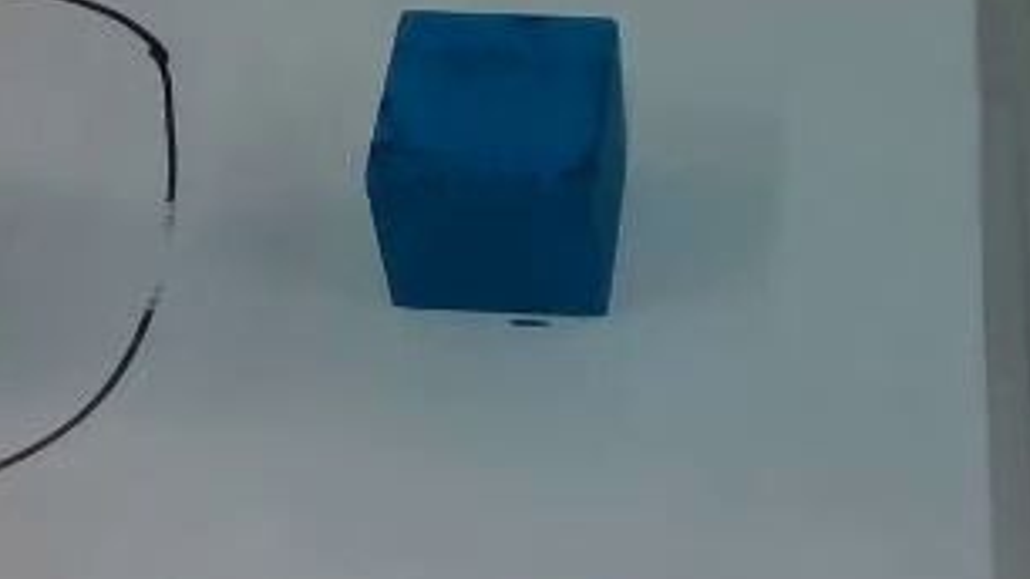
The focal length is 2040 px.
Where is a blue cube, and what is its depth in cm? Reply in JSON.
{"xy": [496, 176], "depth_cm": 43.7}
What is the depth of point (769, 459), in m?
0.450
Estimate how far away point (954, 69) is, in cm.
52.3
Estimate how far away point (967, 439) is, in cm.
45.1
